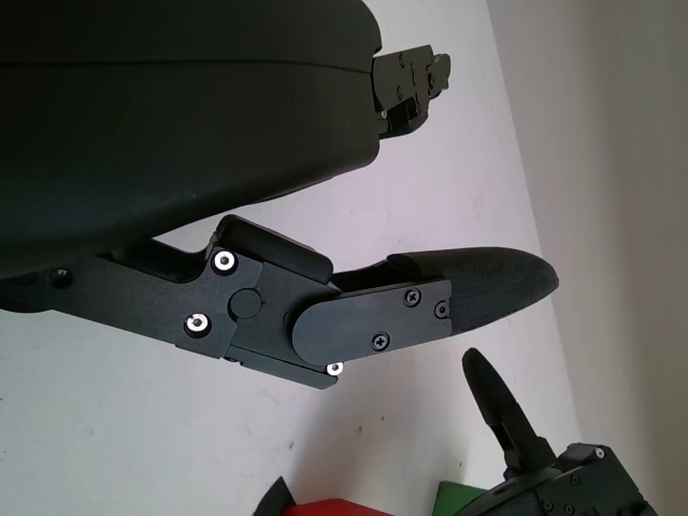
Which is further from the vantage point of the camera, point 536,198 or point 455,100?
point 536,198

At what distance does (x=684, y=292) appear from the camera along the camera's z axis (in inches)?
17.59

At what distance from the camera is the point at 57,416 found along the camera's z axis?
0.407 feet

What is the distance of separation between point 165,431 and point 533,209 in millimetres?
424

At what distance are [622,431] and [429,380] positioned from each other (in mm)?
453

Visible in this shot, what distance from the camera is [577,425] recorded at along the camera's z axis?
0.518 m

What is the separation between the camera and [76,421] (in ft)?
0.418

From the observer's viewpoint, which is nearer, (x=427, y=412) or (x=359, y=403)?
(x=359, y=403)

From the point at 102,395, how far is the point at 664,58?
1.586ft

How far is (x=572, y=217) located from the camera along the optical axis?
1.505 ft

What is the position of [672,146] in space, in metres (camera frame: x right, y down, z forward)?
(0.311, -0.101, 0.395)

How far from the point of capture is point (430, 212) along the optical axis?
29.0 centimetres

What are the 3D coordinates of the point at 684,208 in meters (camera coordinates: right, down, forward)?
(0.337, -0.045, 0.412)

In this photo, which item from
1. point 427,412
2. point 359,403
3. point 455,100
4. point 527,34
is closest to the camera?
point 359,403

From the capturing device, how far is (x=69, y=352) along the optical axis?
128mm

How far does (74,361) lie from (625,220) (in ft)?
1.627

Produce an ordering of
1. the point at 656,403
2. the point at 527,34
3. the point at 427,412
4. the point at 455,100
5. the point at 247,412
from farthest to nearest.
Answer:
the point at 656,403
the point at 527,34
the point at 455,100
the point at 427,412
the point at 247,412

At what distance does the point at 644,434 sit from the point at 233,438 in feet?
1.980

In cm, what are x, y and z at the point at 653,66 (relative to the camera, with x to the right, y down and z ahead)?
(27.8, -16.9, 37.6)

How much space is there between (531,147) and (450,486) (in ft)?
1.102

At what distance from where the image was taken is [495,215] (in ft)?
1.222

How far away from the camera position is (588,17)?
37.9 centimetres

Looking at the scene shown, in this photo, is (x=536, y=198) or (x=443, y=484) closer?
(x=443, y=484)
